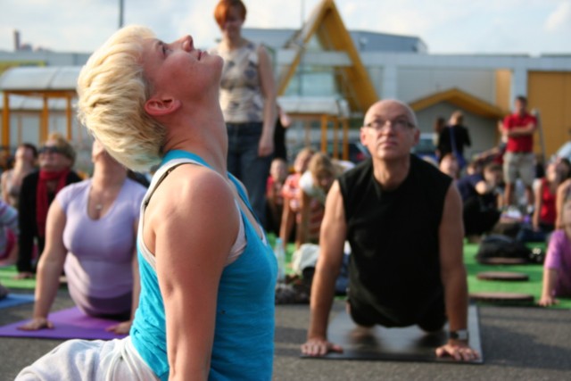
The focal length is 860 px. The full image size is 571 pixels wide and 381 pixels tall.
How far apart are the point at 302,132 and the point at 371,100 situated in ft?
14.9

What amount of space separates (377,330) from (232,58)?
8.14 feet

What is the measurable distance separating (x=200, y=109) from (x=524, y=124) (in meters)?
12.7

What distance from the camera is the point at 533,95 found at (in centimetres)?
3909

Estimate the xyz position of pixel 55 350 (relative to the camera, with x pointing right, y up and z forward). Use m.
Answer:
(-0.60, -0.41, 2.22)

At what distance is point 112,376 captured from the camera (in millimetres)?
2105

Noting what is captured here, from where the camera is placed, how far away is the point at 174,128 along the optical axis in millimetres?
2152

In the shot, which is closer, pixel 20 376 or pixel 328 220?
pixel 20 376

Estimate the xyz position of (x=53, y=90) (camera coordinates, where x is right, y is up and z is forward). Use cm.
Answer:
(-433, 186, 1598)

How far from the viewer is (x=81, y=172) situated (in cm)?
1579

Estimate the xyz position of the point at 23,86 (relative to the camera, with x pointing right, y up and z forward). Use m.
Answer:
(-5.00, 1.99, 16.39)

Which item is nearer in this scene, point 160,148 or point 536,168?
point 160,148

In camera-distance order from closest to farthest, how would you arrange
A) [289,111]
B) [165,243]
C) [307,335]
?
[165,243], [307,335], [289,111]

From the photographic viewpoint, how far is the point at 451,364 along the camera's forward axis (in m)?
4.32

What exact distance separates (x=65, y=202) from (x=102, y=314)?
74 centimetres

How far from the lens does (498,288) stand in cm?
739

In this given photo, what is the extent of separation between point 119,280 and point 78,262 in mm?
287

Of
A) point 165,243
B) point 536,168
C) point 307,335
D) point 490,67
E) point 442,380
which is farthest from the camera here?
point 490,67

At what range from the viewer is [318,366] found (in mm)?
4277

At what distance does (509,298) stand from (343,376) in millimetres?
2587

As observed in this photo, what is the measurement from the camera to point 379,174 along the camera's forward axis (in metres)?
4.61

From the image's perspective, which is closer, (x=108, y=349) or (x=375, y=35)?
(x=108, y=349)

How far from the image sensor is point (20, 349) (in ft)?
14.9
